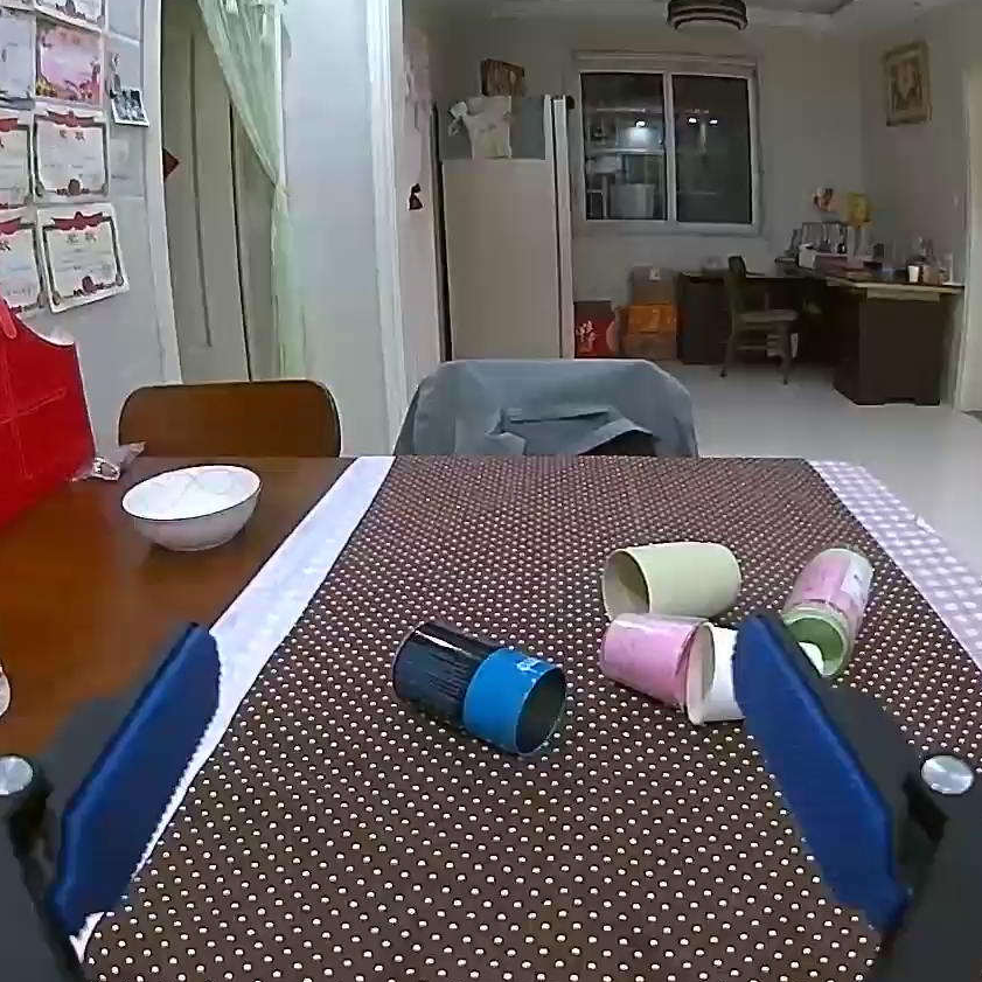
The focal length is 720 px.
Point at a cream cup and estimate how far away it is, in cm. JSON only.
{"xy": [671, 580], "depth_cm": 56.1}
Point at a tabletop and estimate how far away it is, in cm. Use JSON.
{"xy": [58, 575], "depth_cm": 70.9}
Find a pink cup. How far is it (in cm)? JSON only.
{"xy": [650, 659], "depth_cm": 48.4}
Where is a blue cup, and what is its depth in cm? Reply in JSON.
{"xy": [481, 688], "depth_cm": 45.0}
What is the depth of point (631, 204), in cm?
500.7
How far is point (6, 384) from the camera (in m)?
0.85
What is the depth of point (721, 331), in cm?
471.1
